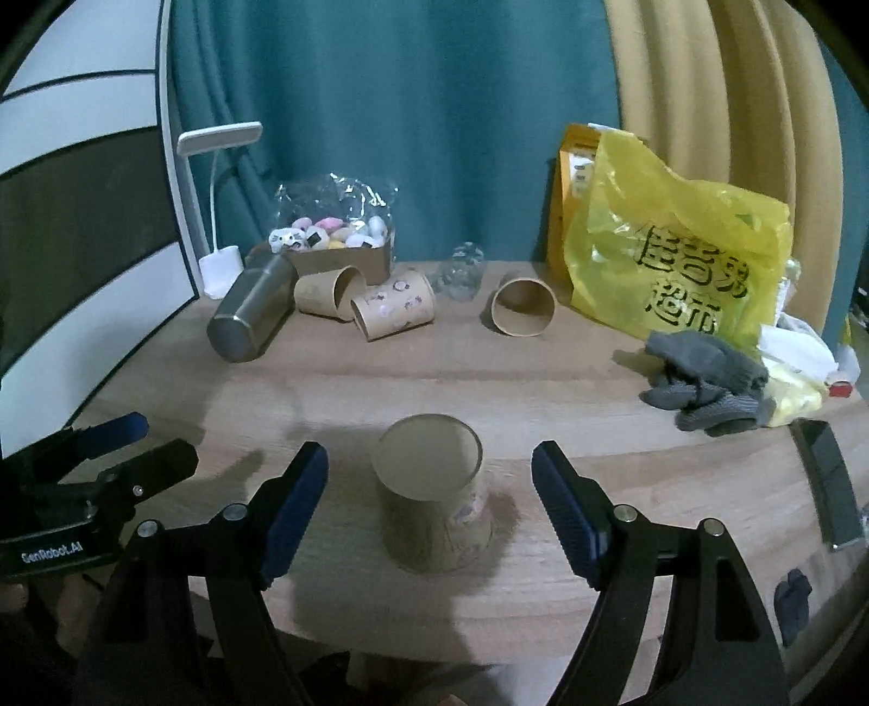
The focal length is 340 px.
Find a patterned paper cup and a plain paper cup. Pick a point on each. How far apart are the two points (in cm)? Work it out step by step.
Patterned paper cup: at (394, 312), depth ≈ 36.7 cm
Plain paper cup: at (328, 293), depth ≈ 40.1 cm
Difference in the image plane ≈ 9.3 cm
Depth difference = 40.1 - 36.7 = 3.4 cm
Distance = √(difference in the image plane² + depth difference²) = √(9.3² + 3.4²) = 9.9 cm
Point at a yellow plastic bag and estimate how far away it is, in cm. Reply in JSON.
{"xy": [679, 260], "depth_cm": 31.7}
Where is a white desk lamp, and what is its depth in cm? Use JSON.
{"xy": [221, 272], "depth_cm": 54.6}
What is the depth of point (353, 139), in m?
0.486
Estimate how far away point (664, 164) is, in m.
0.252
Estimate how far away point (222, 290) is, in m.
0.540
